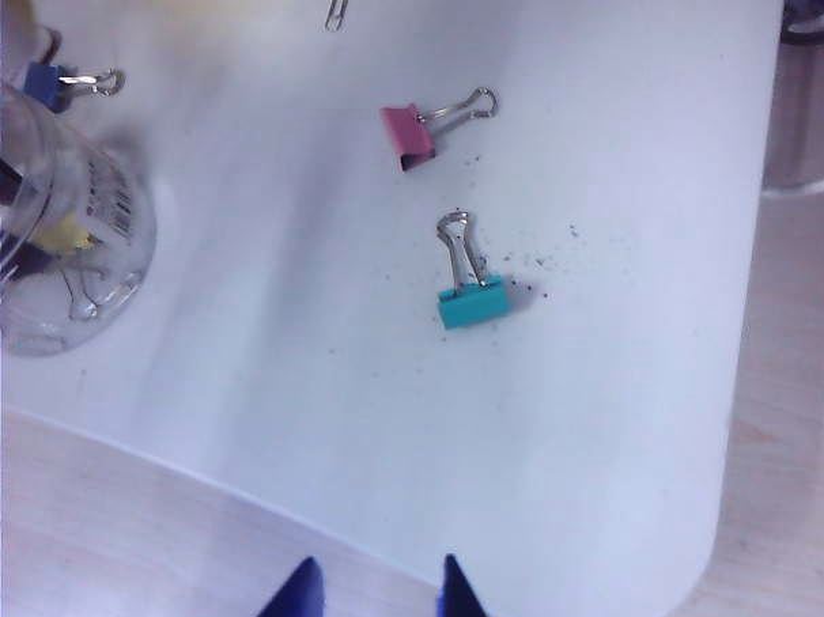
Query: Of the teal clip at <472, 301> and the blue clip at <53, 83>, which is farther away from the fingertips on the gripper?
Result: the blue clip
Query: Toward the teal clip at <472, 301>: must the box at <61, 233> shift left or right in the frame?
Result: right
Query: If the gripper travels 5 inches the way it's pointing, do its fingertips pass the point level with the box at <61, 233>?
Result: no
